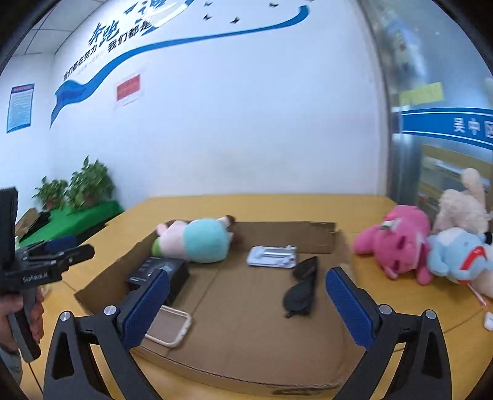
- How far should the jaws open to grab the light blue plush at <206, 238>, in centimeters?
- 9.9 cm
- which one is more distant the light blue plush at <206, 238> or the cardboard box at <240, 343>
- the light blue plush
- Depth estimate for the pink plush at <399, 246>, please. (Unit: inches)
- 11.2 in
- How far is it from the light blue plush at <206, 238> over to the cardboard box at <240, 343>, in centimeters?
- 22.5 cm
